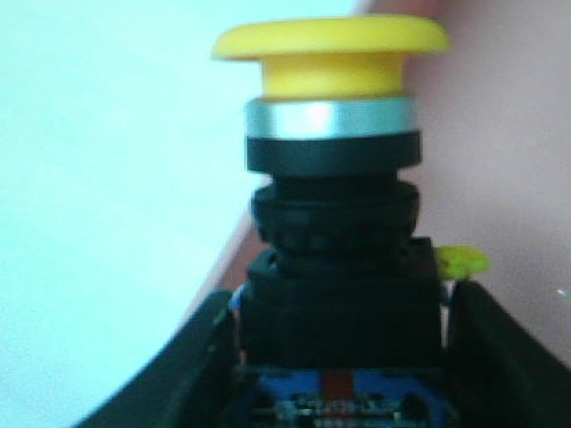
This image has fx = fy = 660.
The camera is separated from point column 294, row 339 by 9.6cm.
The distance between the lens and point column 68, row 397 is 29.6cm.
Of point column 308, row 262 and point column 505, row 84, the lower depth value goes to point column 308, row 262.
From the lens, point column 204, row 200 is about 29.1cm away.
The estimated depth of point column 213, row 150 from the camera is 29.2cm.
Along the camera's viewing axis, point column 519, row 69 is 27.0cm out.
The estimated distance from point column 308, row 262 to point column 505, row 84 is 20.4cm.
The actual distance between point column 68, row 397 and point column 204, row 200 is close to 9.9cm.
